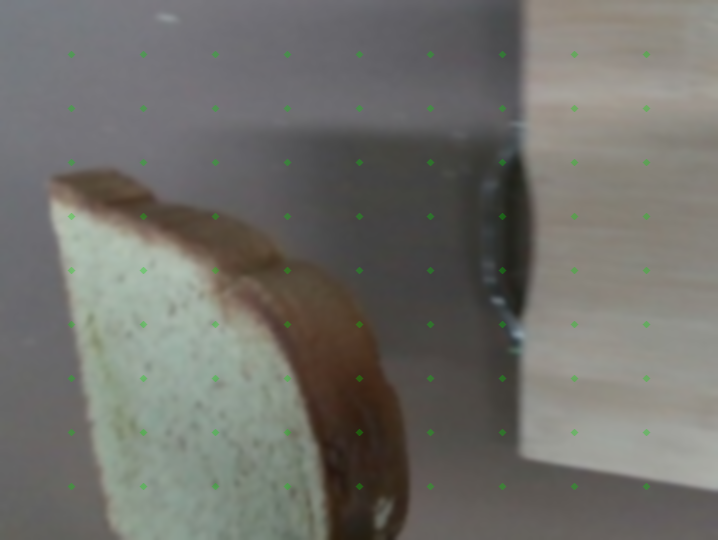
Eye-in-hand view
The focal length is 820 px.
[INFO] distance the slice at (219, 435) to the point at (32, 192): 35.9 cm.
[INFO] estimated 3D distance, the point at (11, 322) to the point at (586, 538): 37.9 cm.
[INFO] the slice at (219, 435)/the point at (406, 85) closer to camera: The slice at (219, 435).
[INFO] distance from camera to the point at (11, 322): 53.2 cm.
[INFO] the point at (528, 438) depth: 40.6 cm.
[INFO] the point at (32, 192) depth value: 47.8 cm.
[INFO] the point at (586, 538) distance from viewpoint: 42.7 cm.
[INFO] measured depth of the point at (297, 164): 40.2 cm.
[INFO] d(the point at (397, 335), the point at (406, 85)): 12.9 cm.
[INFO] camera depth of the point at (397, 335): 42.1 cm.
